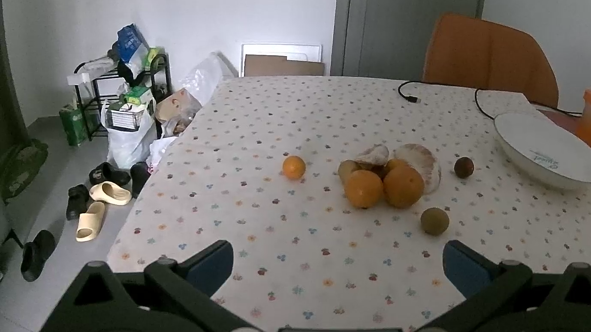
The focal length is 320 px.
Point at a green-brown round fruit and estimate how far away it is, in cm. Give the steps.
Location: (434, 221)
Endpoints: (435, 207), (435, 236)
Apparent size = 236 - 207 = 29 px
True size ≈ 2.7 cm
Distance = focal length * true size / apparent size = 320 * 2.7 / 29 = 29.8 cm
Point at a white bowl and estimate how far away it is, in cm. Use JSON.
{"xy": [549, 149], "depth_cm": 45.6}
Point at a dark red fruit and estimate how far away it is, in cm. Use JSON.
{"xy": [464, 166], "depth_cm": 36.5}
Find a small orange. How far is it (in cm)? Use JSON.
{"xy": [294, 166], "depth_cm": 33.4}
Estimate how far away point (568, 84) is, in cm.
104.1
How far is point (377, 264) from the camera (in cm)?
25.7
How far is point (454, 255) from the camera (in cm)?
12.3
